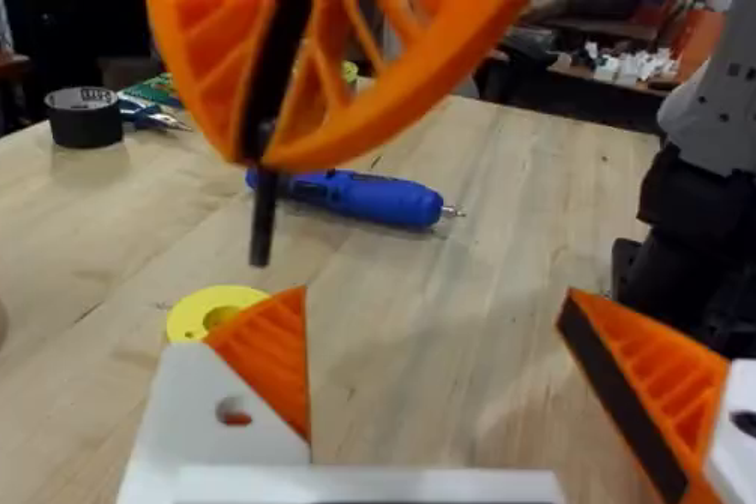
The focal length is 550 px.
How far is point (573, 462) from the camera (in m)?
0.34
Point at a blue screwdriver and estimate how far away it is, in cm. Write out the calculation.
Position in the image: (387, 200)
Edges: (368, 218), (375, 176)
Size in pixels = √((375 - 368)² + (218 - 176)²) = 43 px
Physical size ≈ 4.2 cm
Distance = focal length · physical size / size in pixels = 550 · 4.2 / 43 = 53.7 cm
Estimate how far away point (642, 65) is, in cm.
185.2
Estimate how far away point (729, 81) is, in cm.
32.6
